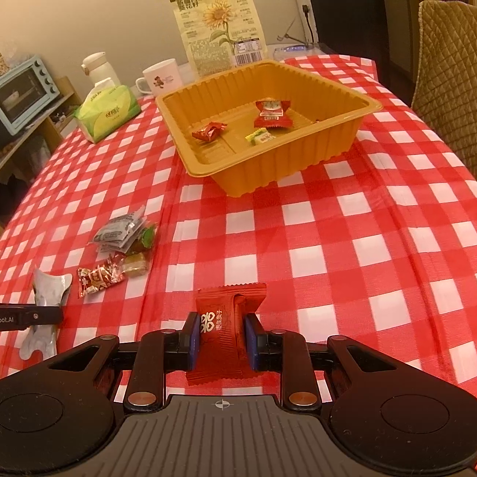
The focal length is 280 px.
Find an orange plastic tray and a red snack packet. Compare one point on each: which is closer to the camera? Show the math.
Orange plastic tray: at (287, 155), depth ≈ 25.4 cm
Red snack packet: at (221, 307), depth ≈ 13.7 cm
Compare the depths: 13.7 < 25.4
Closer to the camera: red snack packet
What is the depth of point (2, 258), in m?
0.394
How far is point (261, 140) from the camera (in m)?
0.319
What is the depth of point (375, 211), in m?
0.226
